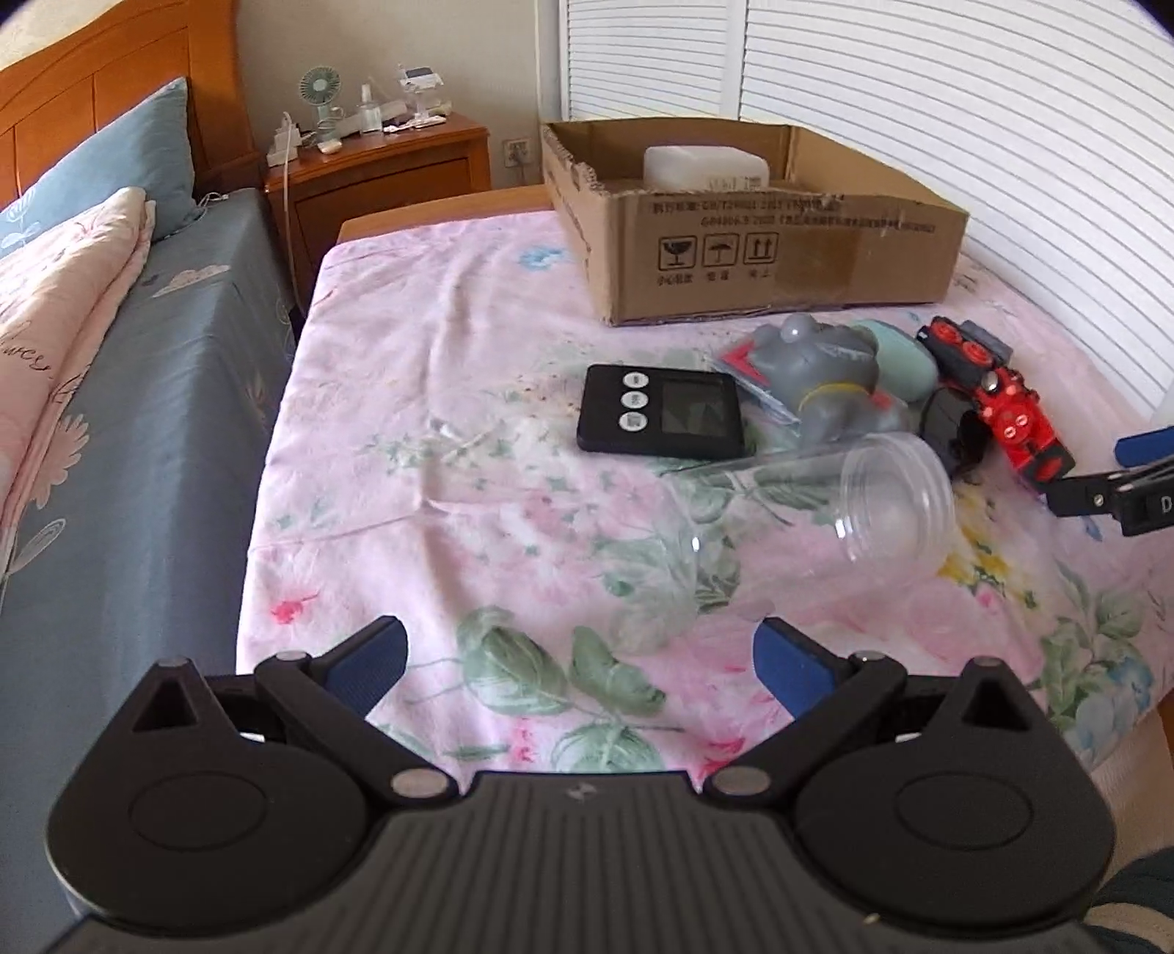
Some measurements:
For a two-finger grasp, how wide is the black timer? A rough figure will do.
about 3 inches
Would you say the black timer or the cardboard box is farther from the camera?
the cardboard box
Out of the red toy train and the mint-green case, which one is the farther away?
the mint-green case
